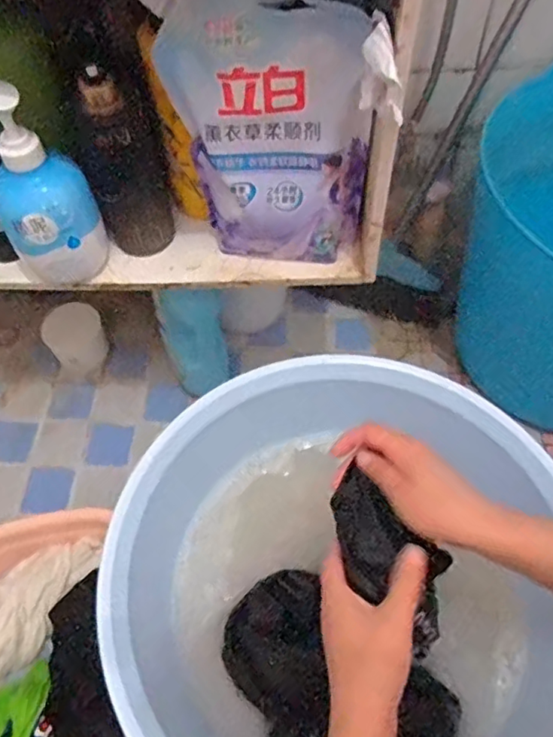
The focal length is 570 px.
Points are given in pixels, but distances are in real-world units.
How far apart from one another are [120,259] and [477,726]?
54.5 cm

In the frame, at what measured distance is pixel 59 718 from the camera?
1.829 ft

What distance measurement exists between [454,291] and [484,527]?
63.8cm

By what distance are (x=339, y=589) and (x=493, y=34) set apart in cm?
76.9

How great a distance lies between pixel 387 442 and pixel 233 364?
458 millimetres

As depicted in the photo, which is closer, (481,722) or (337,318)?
(481,722)

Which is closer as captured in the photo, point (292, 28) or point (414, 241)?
point (292, 28)

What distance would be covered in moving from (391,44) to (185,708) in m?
0.504

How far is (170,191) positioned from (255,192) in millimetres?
127

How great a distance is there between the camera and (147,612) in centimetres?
47.0

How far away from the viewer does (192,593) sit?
0.529 m

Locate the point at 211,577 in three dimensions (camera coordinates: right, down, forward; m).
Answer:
(-0.063, 0.199, 0.544)

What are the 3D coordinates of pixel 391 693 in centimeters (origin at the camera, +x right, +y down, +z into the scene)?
(7.2, 20.5, 36.2)

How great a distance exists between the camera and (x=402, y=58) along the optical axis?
38.5 centimetres

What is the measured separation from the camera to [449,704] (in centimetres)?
47.9

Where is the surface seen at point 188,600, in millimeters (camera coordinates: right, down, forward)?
(-81, 214, 525)

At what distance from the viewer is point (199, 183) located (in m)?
0.574

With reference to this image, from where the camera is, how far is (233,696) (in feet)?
1.617

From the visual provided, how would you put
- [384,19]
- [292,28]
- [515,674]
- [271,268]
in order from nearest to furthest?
1. [384,19]
2. [292,28]
3. [515,674]
4. [271,268]

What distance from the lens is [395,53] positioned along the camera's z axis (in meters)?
0.384

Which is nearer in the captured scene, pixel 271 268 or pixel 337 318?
pixel 271 268

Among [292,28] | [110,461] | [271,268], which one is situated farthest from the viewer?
[110,461]

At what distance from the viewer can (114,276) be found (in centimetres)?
60.3
